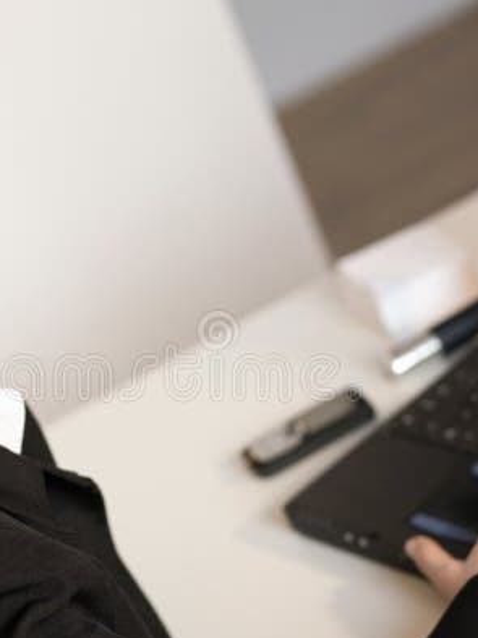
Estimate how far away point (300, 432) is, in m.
1.316
